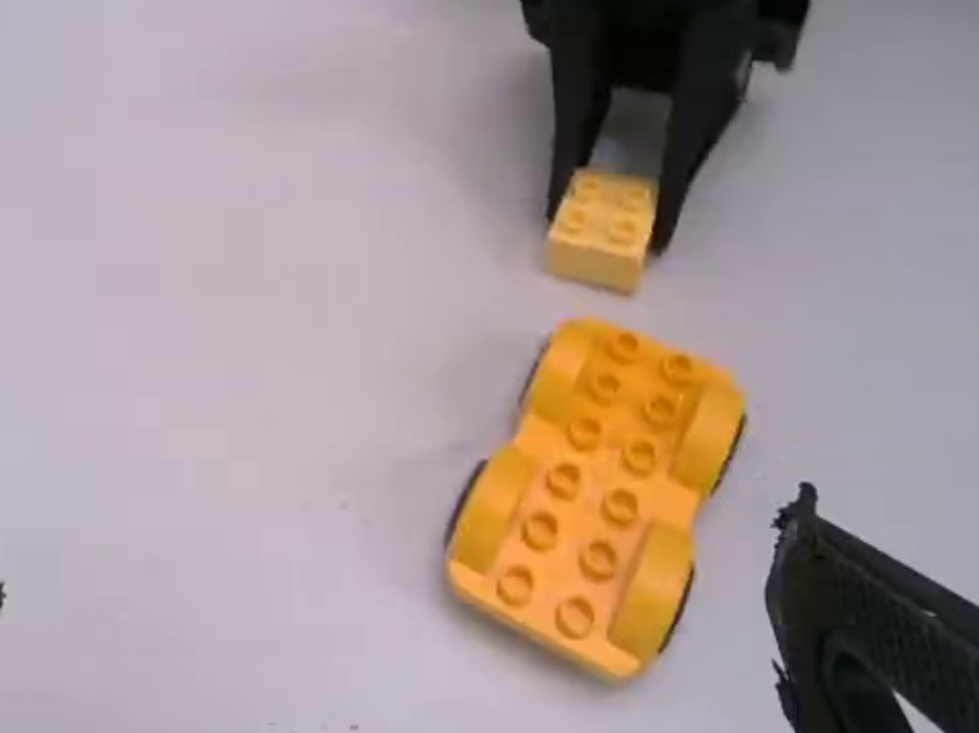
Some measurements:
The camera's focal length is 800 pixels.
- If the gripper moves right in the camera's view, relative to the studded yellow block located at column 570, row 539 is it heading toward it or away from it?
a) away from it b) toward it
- b
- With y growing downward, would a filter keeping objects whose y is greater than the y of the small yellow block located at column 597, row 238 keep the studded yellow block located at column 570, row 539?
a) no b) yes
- b
